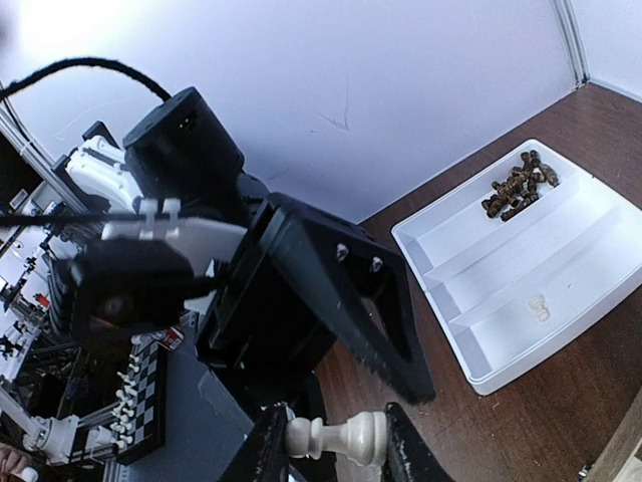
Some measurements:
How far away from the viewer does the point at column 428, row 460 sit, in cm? 6.1 centimetres
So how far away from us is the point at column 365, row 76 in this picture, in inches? 21.0 inches
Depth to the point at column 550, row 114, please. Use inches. 20.1 inches
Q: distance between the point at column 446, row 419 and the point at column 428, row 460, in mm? 299 millimetres
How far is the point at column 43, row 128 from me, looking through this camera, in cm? 47.1 centimetres
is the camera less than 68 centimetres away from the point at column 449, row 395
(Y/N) Y
